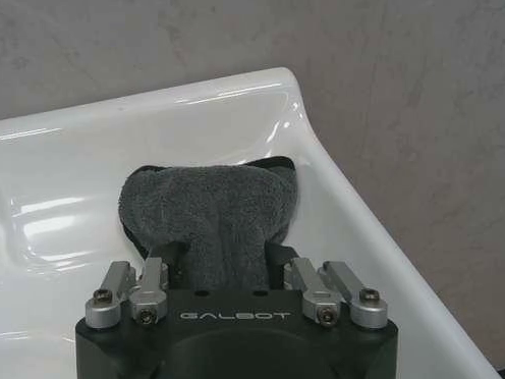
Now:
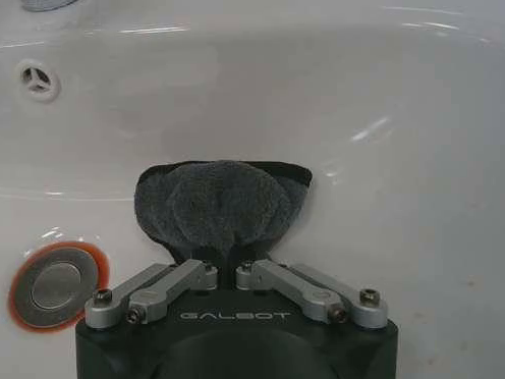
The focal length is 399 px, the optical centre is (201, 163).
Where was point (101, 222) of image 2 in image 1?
out of view
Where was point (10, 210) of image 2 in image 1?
out of view
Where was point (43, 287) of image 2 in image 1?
out of view
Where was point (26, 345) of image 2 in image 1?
out of view
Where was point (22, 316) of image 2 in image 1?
out of view
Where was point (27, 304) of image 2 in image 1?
out of view
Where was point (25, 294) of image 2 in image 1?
out of view
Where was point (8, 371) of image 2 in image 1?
out of view
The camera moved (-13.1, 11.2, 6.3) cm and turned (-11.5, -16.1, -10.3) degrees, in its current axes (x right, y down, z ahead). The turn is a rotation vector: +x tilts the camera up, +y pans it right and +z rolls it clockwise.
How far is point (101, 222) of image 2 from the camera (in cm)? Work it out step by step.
In image 1: out of view, so can't triangulate
Depth ≈ 28.0 cm
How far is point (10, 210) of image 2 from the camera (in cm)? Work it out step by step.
In image 1: out of view, so can't triangulate
Depth ≈ 29.6 cm
